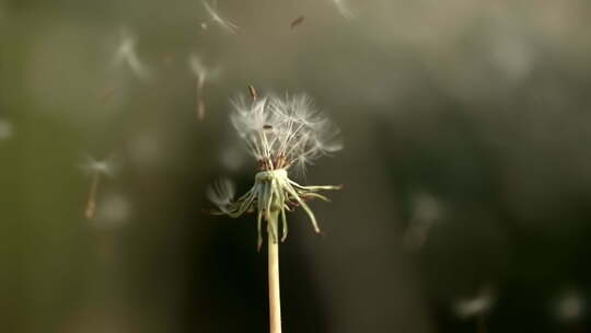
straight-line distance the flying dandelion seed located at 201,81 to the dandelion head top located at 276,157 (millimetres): 34
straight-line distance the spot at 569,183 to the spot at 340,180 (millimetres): 49
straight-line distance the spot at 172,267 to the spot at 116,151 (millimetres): 29
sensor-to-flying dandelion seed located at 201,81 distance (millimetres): 197
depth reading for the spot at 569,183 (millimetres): 188
